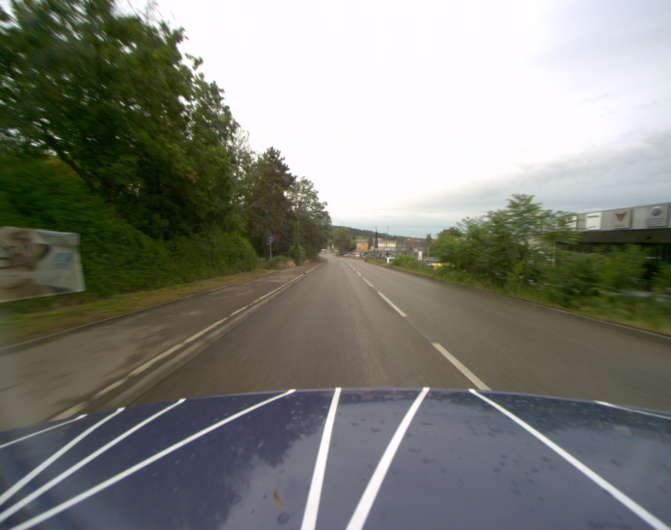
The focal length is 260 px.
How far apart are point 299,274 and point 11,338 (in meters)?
15.2

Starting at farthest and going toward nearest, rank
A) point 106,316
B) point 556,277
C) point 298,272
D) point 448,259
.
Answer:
1. point 298,272
2. point 448,259
3. point 556,277
4. point 106,316

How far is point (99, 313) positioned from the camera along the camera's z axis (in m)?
6.25

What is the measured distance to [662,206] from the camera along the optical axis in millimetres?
14124

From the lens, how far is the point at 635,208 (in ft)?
51.4

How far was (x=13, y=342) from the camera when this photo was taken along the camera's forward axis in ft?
14.2

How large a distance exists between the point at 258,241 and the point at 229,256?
83.0ft

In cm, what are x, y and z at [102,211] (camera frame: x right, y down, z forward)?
(-646, -149, 724)

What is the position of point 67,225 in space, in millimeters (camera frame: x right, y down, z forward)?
(-6341, -940, 6206)

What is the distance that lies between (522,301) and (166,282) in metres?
12.3

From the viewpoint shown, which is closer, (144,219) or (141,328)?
(141,328)

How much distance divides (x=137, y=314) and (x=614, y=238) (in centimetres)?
3336

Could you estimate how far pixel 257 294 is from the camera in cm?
1020

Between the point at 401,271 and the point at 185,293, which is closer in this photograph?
the point at 185,293

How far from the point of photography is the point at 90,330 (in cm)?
513

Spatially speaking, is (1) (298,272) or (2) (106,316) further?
(1) (298,272)

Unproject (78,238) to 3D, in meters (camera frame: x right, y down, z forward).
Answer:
(-6.37, -0.66, 6.52)

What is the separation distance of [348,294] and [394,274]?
9.63 m

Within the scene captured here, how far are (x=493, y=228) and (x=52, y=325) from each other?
42.7 ft

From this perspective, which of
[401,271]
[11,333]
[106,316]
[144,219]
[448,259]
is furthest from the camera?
[401,271]

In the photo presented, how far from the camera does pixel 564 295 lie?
7181 millimetres

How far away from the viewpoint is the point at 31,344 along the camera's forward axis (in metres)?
4.34

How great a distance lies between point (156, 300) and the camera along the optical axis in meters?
8.05
